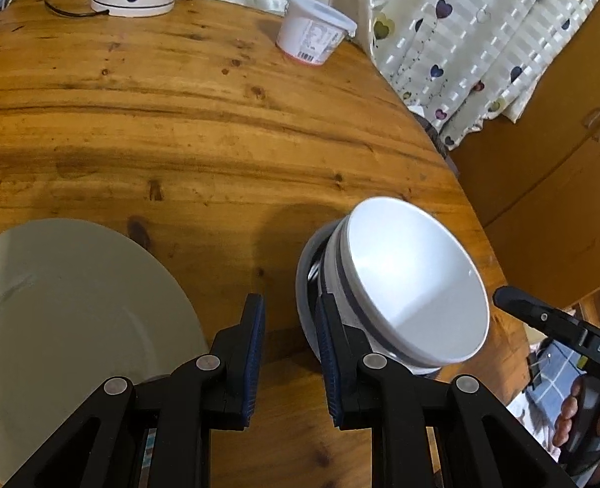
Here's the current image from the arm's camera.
> How far away from the viewer does the point at (193, 323) sit? I need it in centimetres. Number only.
14.0
> I'm trying to tell which is farther from the camera, the point at (198, 213) or the point at (548, 241).
point at (548, 241)
> How far back from the lens is the point at (295, 105)? I need it in centimetres. Number only.
33.8
> Give me the range from the camera to the point at (158, 54). I need it in centimetres. Number only.
28.0
> What distance separates the point at (460, 74) from the camera? I need it in centimetres. Number only.
78.1
